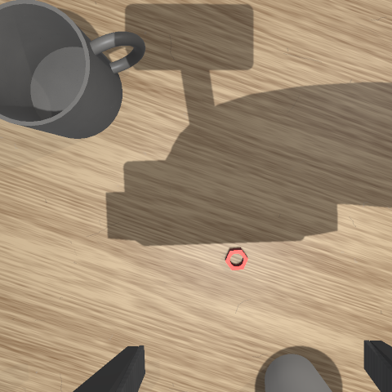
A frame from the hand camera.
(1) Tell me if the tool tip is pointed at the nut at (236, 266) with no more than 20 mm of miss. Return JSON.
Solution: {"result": true}
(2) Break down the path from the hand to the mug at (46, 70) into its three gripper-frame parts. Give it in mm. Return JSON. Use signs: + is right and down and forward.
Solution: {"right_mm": -181, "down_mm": -179, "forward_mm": 184}
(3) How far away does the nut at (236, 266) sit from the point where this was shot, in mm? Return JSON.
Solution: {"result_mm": 335}
